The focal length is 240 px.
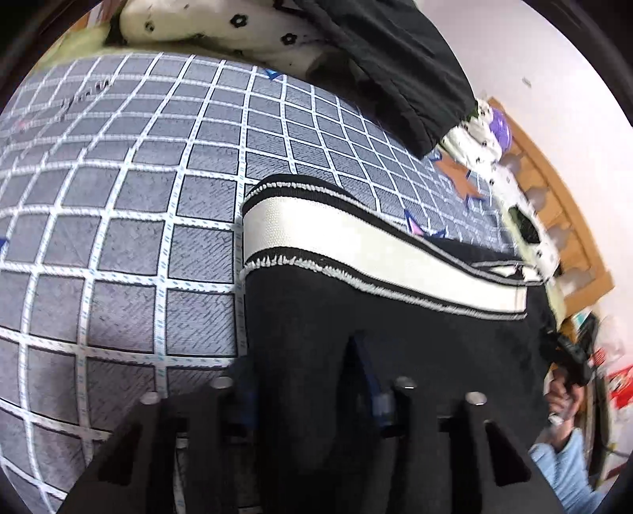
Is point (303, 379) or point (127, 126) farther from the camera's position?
point (127, 126)

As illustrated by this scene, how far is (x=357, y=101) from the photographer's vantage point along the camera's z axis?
32.1 centimetres

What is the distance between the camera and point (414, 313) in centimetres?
13.2

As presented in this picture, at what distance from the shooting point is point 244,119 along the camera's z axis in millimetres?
189

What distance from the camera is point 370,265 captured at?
0.112 metres

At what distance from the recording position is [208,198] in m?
0.136

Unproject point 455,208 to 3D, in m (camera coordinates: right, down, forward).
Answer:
(0.239, -0.108, 0.343)

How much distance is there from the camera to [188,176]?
0.443ft

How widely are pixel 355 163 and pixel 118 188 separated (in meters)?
0.221

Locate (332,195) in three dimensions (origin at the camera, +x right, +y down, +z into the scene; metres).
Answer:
(0.009, -0.036, 0.108)

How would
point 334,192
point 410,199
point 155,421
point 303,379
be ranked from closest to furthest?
point 155,421 → point 303,379 → point 334,192 → point 410,199

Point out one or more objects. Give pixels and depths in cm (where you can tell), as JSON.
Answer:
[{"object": "checked sheet", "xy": [138, 197], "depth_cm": 11.3}, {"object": "wooden bed rail", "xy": [561, 206]}, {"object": "white striped band", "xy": [356, 245]}, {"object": "black jacket", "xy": [395, 59]}]

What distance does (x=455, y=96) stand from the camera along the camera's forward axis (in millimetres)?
303

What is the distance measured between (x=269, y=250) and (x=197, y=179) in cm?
8.8

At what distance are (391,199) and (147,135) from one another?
236 millimetres

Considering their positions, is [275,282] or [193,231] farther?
[193,231]

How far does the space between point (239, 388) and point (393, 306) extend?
0.282 feet

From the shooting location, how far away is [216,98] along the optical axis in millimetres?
186
